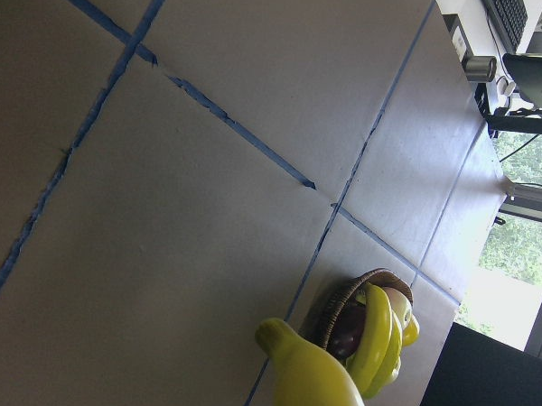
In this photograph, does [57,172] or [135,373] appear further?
[135,373]

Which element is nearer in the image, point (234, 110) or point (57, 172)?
point (57, 172)

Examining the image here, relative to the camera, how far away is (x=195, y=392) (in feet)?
1.724

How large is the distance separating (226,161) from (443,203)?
2.156 ft

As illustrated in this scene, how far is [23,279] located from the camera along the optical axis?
0.346m

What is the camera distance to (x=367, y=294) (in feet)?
2.271

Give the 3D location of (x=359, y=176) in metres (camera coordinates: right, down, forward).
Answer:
(0.143, -0.043, 0.677)

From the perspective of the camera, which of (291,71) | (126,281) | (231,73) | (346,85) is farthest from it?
(346,85)

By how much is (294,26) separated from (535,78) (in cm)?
74.4

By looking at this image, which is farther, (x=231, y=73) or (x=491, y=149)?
(x=491, y=149)

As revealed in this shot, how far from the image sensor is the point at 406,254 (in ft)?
2.881

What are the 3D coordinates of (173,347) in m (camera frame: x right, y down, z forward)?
(-0.111, 0.166, 0.482)

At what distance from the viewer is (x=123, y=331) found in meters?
0.428

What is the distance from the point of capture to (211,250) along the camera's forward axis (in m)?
0.488

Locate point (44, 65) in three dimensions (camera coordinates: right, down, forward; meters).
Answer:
(-0.173, -0.105, 0.319)

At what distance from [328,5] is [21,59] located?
0.366m

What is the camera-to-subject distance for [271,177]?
0.529 meters

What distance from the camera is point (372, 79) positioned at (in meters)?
0.637

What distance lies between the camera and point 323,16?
0.526 metres

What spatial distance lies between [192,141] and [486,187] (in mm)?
981

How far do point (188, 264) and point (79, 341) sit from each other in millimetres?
130

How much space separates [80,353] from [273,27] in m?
0.394

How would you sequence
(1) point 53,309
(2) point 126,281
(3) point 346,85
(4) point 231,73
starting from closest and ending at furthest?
(1) point 53,309 < (2) point 126,281 < (4) point 231,73 < (3) point 346,85
